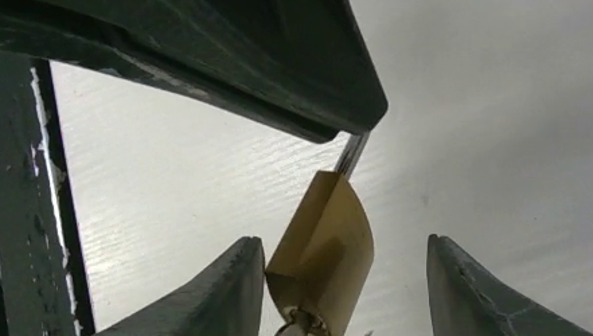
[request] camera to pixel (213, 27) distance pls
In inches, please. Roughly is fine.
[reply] ~4 in
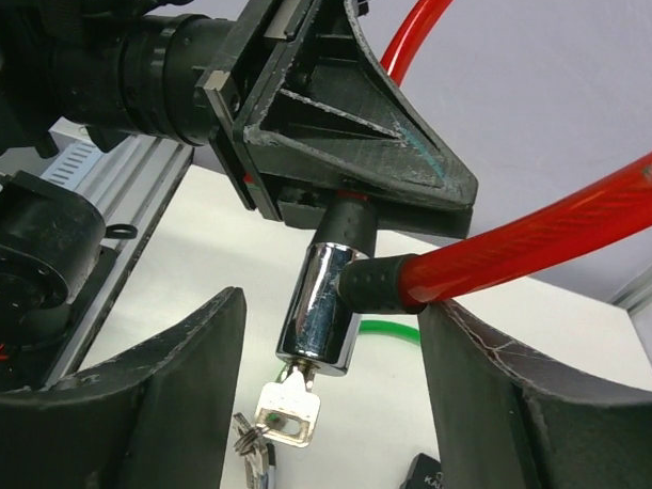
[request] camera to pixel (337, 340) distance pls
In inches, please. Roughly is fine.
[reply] ~6 in
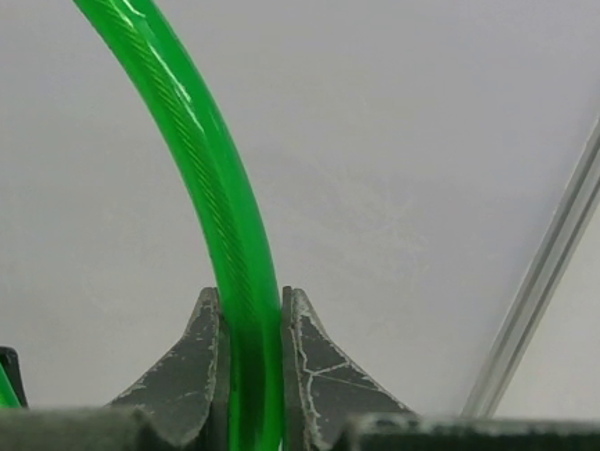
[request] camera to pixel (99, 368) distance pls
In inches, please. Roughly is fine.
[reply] ~26 in
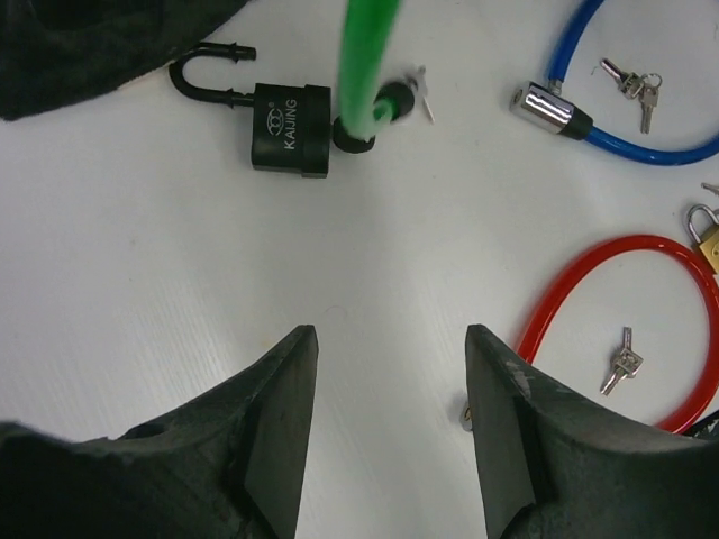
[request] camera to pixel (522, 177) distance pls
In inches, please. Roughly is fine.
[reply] ~14 in
